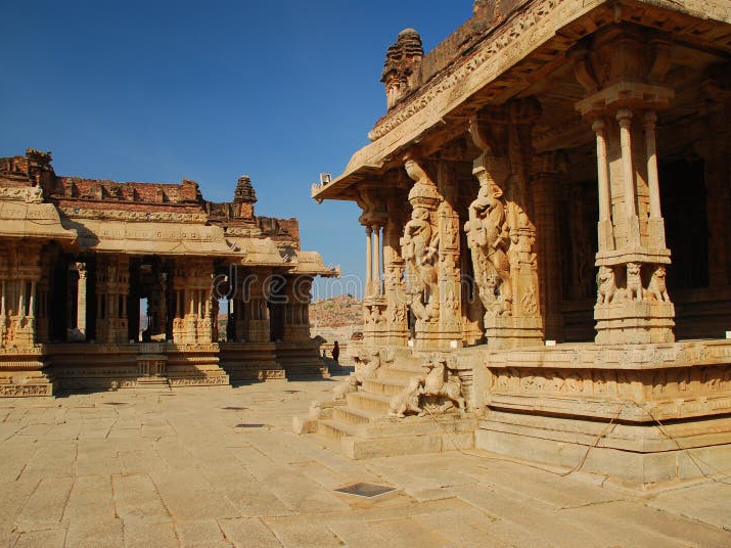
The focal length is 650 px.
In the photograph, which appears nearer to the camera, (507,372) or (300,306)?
(507,372)

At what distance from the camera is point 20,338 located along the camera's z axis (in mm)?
14697

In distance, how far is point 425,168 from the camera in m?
9.76

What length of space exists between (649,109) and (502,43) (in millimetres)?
2170

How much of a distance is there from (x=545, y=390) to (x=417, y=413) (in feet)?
4.94

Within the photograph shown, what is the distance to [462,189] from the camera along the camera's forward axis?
11845 millimetres

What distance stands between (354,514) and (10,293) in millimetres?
12747

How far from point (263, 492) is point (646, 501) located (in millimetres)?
3173

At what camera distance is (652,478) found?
5.49 metres

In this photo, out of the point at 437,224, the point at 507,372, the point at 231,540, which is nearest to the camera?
the point at 231,540

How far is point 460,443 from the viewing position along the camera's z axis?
743cm

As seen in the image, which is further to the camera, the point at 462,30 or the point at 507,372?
the point at 462,30

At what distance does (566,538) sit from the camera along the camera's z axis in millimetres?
4341

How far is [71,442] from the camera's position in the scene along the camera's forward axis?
8.52m

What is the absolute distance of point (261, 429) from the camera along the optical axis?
950 centimetres

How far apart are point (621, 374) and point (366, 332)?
615cm

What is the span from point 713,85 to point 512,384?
419 cm

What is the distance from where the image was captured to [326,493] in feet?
18.5

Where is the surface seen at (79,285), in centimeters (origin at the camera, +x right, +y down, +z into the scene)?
(-1322, 54, 2993)

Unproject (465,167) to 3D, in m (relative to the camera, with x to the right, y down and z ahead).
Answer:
(1.72, -1.83, 11.10)

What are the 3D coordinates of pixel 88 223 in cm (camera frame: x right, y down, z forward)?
(-784, -143, 1834)

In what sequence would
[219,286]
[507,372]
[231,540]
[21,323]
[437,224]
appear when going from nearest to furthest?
[231,540]
[507,372]
[437,224]
[21,323]
[219,286]
